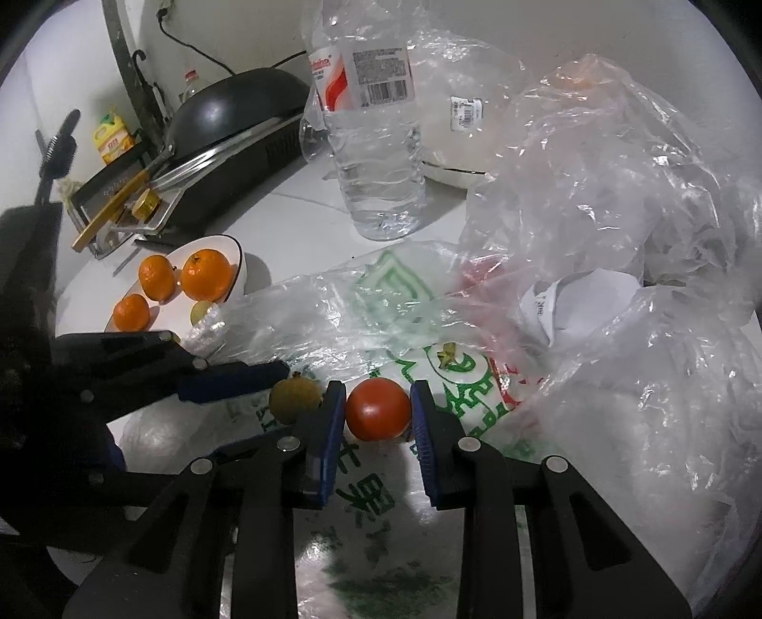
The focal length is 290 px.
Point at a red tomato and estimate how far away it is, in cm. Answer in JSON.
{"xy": [376, 404], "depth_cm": 11.1}
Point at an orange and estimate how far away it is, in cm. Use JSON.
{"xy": [207, 272], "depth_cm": 19.4}
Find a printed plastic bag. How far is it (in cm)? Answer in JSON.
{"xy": [601, 177], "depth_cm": 8.1}
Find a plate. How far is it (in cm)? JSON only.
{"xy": [170, 314], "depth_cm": 22.1}
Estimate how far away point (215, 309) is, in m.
0.145
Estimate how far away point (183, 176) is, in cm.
29.9
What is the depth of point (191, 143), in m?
0.326
